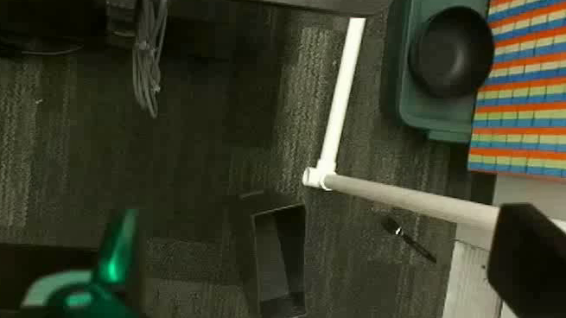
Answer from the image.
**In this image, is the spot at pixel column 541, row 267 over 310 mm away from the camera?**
No.

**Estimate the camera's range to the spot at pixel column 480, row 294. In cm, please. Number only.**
124.7

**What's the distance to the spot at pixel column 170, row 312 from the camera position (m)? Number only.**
1.124

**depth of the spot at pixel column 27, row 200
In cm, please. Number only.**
102.3

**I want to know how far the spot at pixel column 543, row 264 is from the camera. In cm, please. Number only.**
14.3

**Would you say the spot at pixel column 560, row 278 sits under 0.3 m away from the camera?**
Yes.

